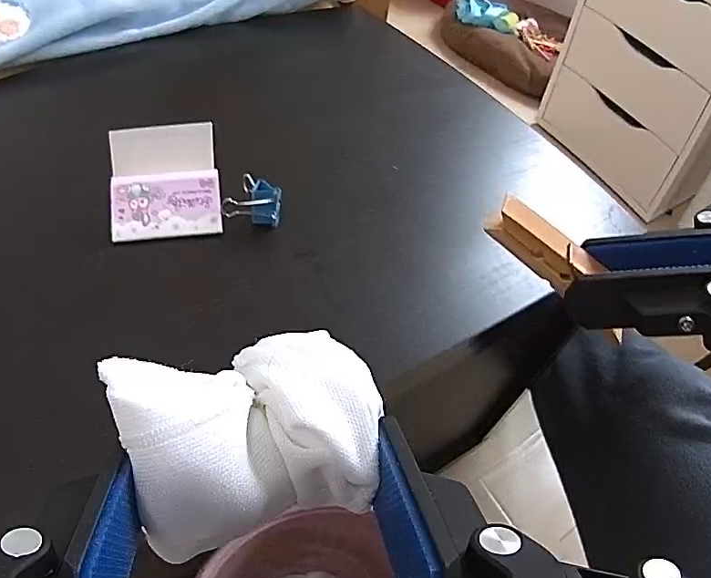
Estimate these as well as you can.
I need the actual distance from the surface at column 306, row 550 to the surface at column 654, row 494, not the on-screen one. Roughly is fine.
about 30 centimetres
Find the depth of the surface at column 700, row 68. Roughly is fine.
about 83 centimetres
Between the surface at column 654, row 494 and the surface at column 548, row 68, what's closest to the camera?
the surface at column 654, row 494
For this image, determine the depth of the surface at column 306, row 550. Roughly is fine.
about 46 centimetres
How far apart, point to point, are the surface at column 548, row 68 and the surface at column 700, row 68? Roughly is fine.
about 47 centimetres
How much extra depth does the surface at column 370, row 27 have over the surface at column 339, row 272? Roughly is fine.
about 22 centimetres
